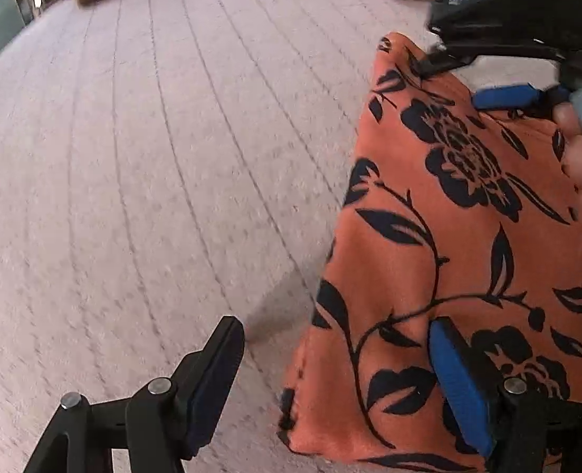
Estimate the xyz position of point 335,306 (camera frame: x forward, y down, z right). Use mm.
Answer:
(116, 26, 16)

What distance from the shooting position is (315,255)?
152 millimetres

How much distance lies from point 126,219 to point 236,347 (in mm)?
94

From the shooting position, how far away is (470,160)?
150 mm

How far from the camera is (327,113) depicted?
0.636ft

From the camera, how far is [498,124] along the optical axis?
180 mm

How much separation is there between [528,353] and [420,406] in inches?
2.35

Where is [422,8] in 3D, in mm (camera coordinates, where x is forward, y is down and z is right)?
(296, -273, 146)

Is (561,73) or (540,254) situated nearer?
(561,73)

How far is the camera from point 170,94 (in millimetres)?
199

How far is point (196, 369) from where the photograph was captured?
3.41 inches

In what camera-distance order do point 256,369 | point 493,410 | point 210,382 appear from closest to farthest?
point 493,410 → point 210,382 → point 256,369

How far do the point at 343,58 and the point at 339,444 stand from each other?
0.247 m

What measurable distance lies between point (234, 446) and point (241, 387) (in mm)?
26

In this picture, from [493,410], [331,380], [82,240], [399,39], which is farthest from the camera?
[399,39]

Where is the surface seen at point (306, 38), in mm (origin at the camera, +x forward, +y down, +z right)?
(234, -162, 8)

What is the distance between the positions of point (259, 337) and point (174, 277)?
4.8cm

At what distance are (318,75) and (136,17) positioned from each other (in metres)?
0.215

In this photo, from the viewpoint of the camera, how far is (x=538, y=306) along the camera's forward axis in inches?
4.64

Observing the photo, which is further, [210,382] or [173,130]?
[173,130]

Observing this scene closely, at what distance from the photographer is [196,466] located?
10.8 cm

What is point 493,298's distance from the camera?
12.0cm
